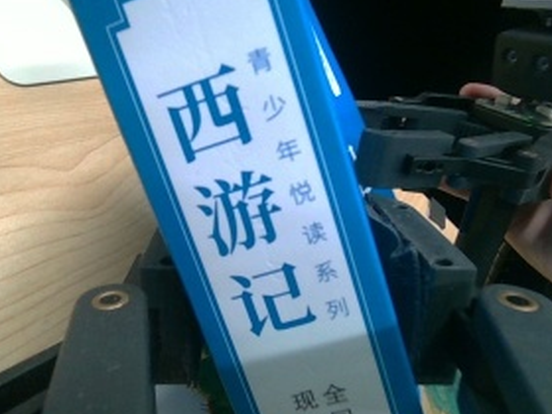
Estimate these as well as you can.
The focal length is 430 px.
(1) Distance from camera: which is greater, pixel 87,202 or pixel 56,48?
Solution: pixel 56,48
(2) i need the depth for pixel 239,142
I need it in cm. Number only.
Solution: 6.3
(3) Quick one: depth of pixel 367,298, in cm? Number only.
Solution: 7.1
